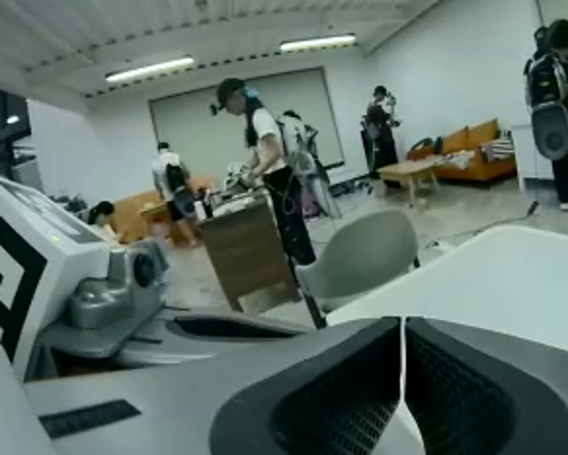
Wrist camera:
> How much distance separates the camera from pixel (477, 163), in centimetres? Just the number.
277.1
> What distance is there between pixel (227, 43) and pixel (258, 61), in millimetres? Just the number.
841
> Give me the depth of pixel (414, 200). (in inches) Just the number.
123.0
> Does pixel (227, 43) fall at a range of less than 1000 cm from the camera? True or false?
True
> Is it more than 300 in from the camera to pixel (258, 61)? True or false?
False
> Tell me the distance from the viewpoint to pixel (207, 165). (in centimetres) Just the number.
546.0
